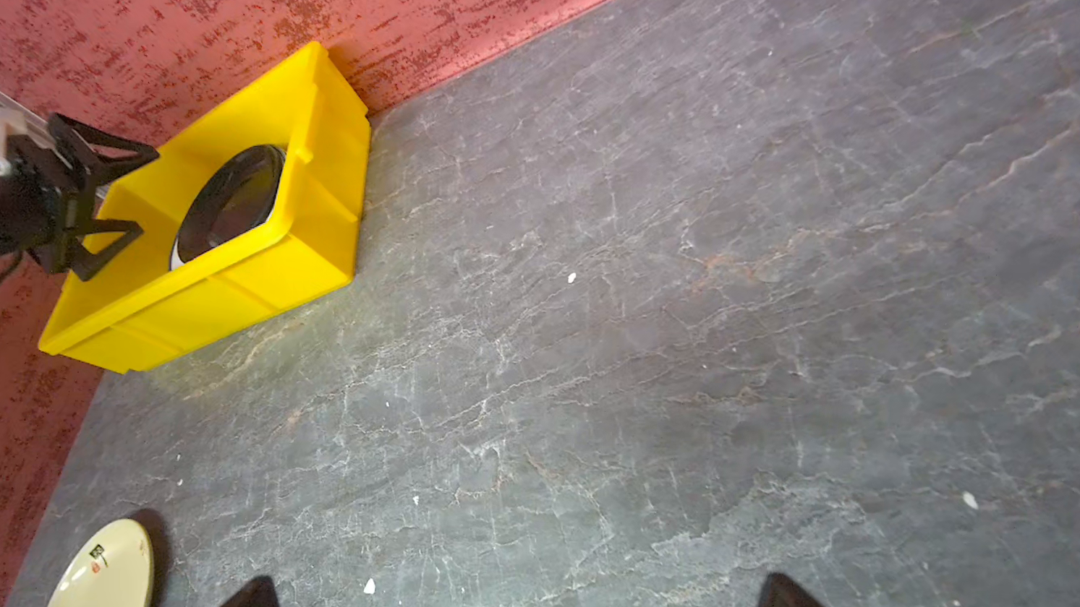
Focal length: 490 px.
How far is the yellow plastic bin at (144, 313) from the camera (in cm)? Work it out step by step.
Physical size ~ 39.9 cm
Opposite edges: (48, 353), (369, 135)
Apparent size = sqrt((369 - 48)**2 + (353 - 135)**2) = 388 px
Distance = focal length * physical size / apparent size = 490 * 39.9 / 388 = 50.4 cm
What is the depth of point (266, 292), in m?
0.47
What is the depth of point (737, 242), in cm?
30.4
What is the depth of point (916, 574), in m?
0.20
